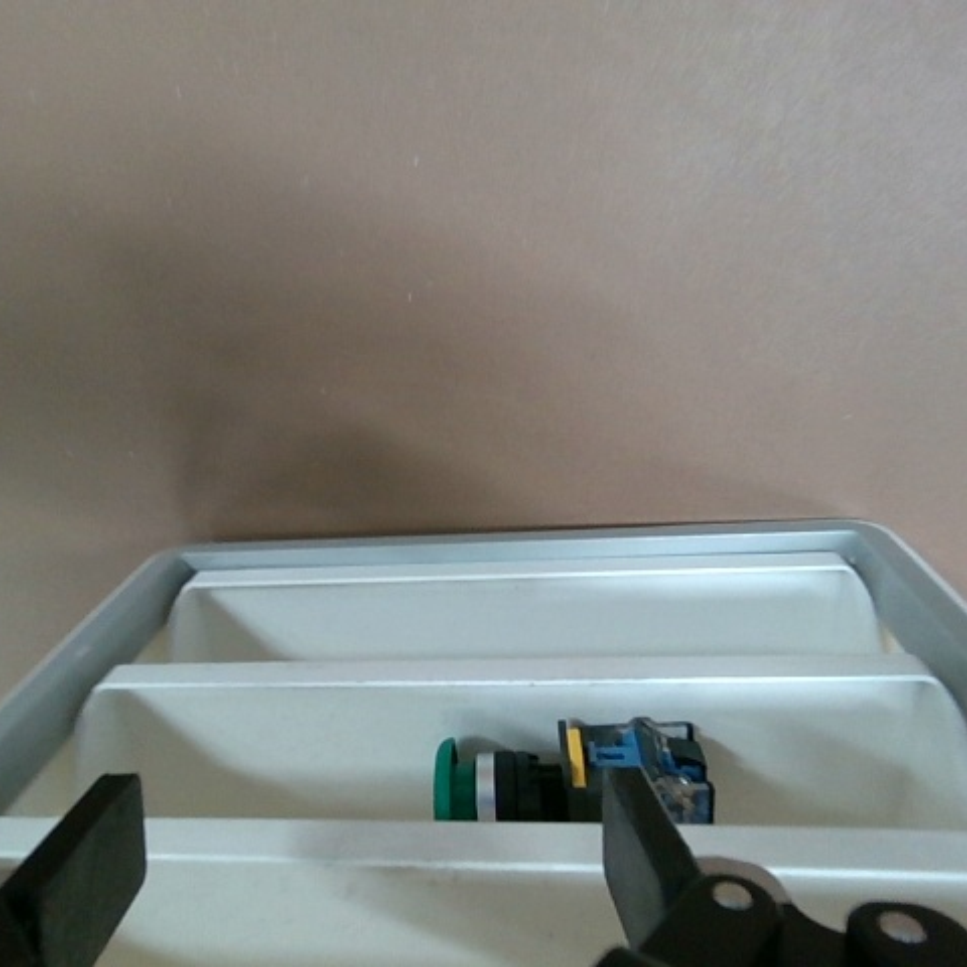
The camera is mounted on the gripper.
Query: from the fingertips, is the white drawer lip at (383, 855) under 0.92 centimetres away
Reply YES or NO.
Result: NO
Query: Looking at the image, does the green-capped button at (565, 774) sit to the right of the end effector? Reply YES or NO.
Result: YES
